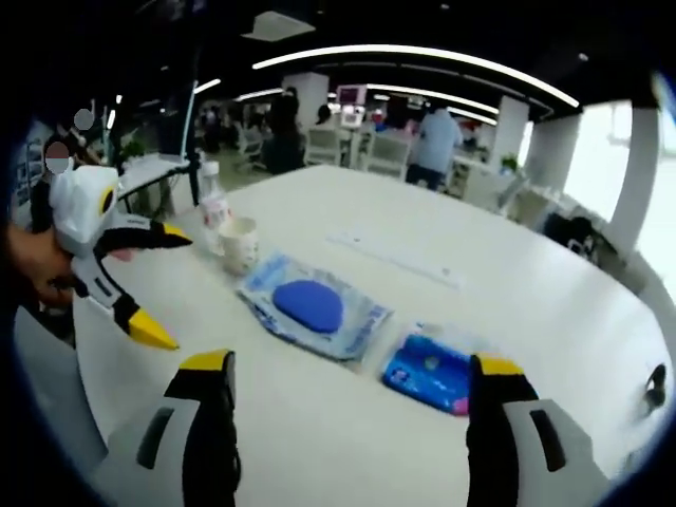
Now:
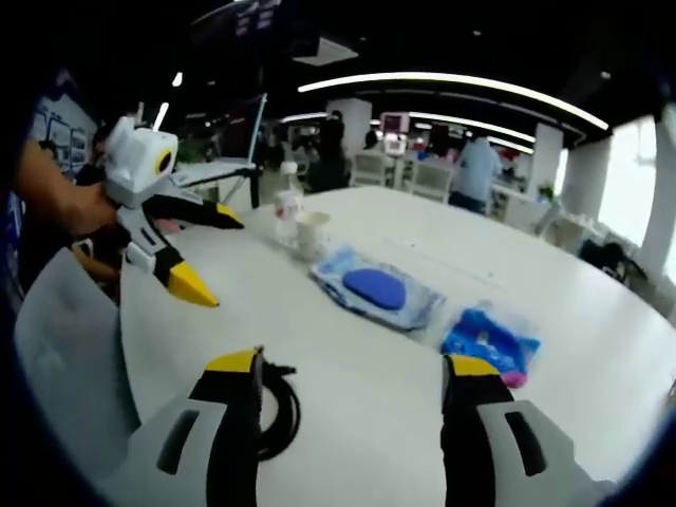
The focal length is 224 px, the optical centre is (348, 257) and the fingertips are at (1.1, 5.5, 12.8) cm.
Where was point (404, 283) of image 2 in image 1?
[341, 296]
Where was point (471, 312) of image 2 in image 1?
[416, 338]
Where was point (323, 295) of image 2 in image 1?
[252, 317]
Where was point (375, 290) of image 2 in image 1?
[308, 310]
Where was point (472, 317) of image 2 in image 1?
[417, 343]
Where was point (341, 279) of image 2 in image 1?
[271, 297]
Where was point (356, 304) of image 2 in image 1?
[286, 330]
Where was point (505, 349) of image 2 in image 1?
[457, 374]
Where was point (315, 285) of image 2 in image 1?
[244, 305]
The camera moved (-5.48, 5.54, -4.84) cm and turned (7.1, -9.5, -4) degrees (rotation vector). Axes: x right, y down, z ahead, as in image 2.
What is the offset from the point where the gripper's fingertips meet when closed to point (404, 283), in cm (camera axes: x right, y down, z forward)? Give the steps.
In image 1: (341, 296)
Lens distortion: small
With the camera's turn undone = (341, 296) rotated by (-7.1, 9.5, 4) degrees = (375, 327)
Shift in y = 327 - 283 = 44 px
Pixels from centre = 327 - 257 = 70 px
Depth = (focal length · move down - pixels from centre · move ahead) / shift = (224 · 5.54 - 70 · (-4.84)) / 44 = (1240.96 - (-338.8)) / 44 = 1579.76 / 44 = 35.9 cm
Right of the camera ≈ 9.2 cm
Down from the camera ≈ 4.4 cm
Offset = (right, down, depth) - fingertips = (9.2, 4.4, 35.9) - (1.1, 5.5, 12.8) = (8.1, -1.1, 23.1) cm
Between the fingers? no
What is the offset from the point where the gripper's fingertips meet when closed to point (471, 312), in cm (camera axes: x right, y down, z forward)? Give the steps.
In image 1: (416, 338)
Lens distortion: large, but it mostly cancels out here
With the camera's turn undone = (416, 338) rotated by (-7.1, 9.5, 4) degrees = (457, 385)
Shift in y = 385 - 312 = 73 px
Pixels from centre = 385 - 257 = 128 px
Depth = (focal length · move down - pixels from centre · move ahead) / shift = (224 · 5.54 - 128 · (-4.84)) / 73 = (1240.96 - (-619.52)) / 73 = 1860.48 / 73 = 25.5 cm
Right of the camera ≈ 16.1 cm
Down from the camera ≈ 7.2 cm
Offset = (right, down, depth) - fingertips = (16.1, 7.2, 25.5) - (1.1, 5.5, 12.8) = (15.0, 1.7, 12.7) cm
Between the fingers? no
